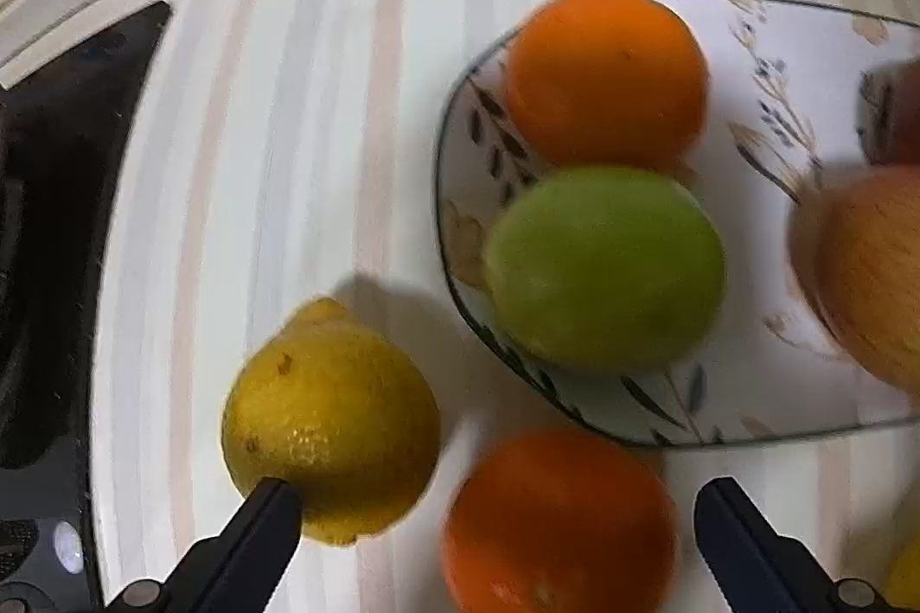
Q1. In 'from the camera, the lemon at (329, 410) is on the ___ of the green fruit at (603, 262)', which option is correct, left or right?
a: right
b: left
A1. b: left

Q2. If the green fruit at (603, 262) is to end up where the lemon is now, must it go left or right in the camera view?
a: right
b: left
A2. b: left

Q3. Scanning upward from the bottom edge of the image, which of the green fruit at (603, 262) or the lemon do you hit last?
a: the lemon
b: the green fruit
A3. b: the green fruit

